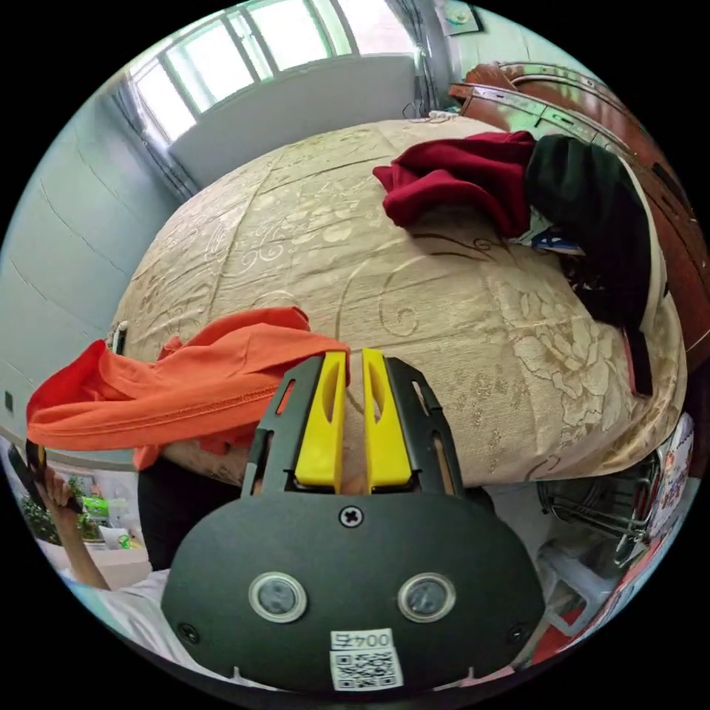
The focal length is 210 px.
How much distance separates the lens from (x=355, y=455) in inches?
9.93

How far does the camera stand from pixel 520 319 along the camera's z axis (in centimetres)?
25.7

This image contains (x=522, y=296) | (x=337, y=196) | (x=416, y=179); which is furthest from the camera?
(x=337, y=196)

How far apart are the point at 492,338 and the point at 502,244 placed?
22.7 centimetres

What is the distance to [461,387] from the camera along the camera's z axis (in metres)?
0.244

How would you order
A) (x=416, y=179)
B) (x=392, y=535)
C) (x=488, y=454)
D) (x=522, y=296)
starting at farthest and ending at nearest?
1. (x=416, y=179)
2. (x=522, y=296)
3. (x=488, y=454)
4. (x=392, y=535)

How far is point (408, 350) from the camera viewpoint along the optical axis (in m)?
0.281

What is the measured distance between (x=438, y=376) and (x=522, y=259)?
304mm

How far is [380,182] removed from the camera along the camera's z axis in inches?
16.59

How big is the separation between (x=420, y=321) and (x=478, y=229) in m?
0.270

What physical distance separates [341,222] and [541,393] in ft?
1.667

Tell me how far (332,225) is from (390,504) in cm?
52.1

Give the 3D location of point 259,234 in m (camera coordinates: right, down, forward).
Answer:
(-0.273, -0.360, 0.487)

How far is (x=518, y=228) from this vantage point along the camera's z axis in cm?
28.1

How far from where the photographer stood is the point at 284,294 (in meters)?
0.381

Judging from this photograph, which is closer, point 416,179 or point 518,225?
point 518,225

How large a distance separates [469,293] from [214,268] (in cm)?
65.3

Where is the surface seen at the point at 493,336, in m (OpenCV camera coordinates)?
(0.196, -0.035, 0.258)

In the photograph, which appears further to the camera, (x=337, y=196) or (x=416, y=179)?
(x=337, y=196)

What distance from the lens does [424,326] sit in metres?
0.290

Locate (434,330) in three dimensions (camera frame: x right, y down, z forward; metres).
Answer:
(0.112, -0.044, 0.283)

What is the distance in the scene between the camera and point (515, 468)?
19.9 centimetres

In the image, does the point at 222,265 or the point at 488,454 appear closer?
the point at 488,454
